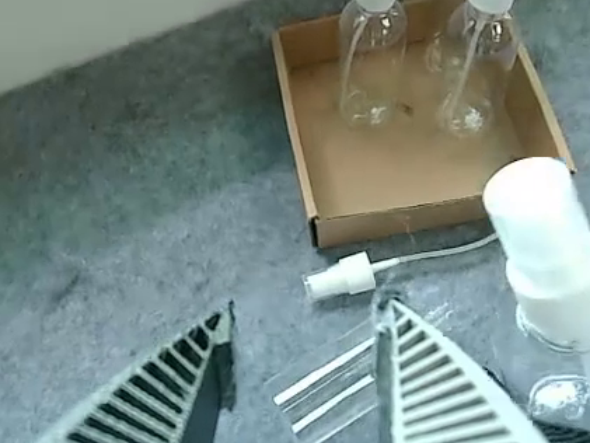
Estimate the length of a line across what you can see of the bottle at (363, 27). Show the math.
Actual span ≈ 4.0 cm
Endpoints: (339, 25), (406, 31)
Span in the image = √((406 - 339)² + (31 - 25)²) = 67 px
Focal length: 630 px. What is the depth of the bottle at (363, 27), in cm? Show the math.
Distance from the camera = focal length × actual span / span in the image = 630 × 4.0 / 67 = 37.6 cm
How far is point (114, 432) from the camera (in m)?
0.095
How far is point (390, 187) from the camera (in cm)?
40.5
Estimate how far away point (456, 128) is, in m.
0.415
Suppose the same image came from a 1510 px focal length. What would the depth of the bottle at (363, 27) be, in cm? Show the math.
Distance from the camera = focal length × actual span / span in the image = 1510 × 4.0 / 67 = 90.1 cm
